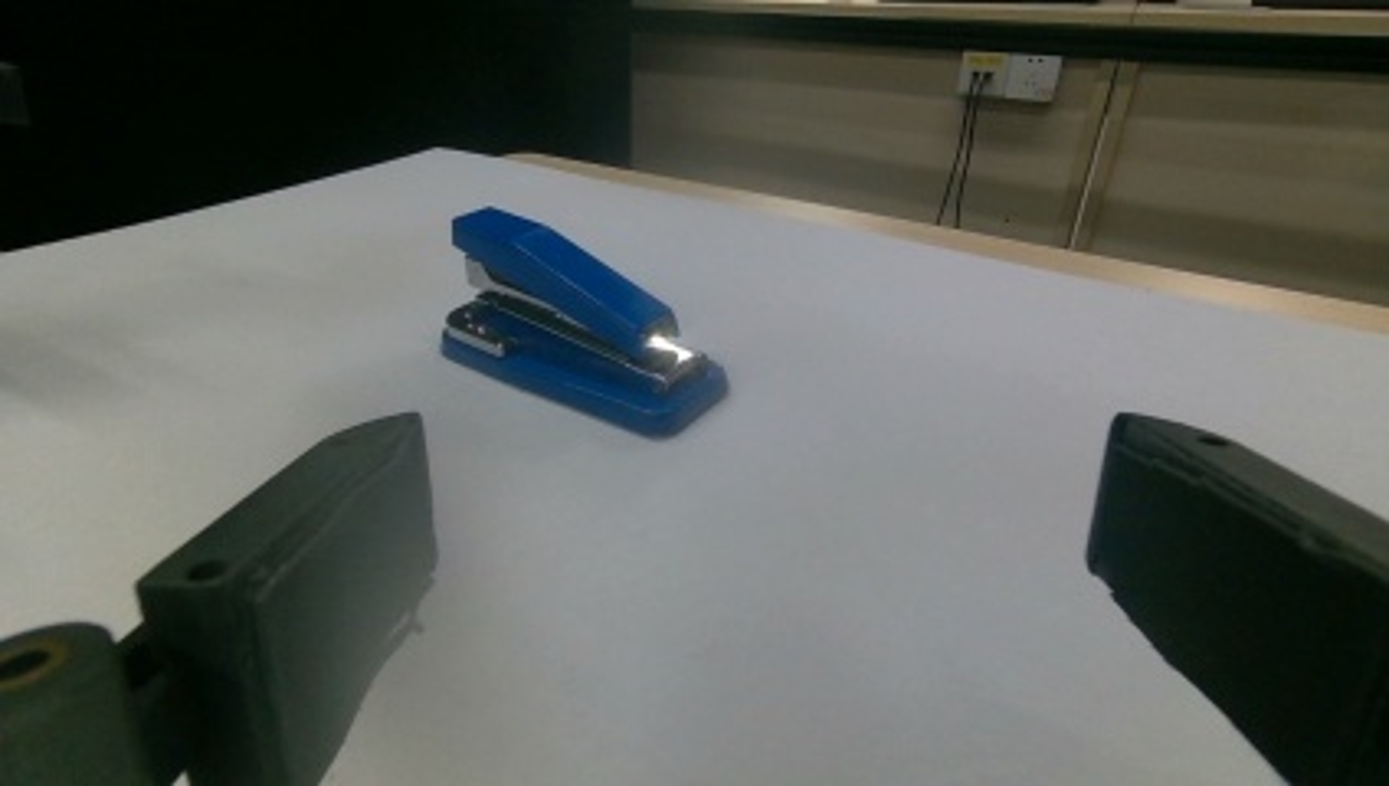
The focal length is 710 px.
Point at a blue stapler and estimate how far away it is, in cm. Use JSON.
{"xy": [561, 329], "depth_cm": 29.4}
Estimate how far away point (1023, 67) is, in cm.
129.5
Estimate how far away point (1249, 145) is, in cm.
119.0
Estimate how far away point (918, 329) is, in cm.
34.2
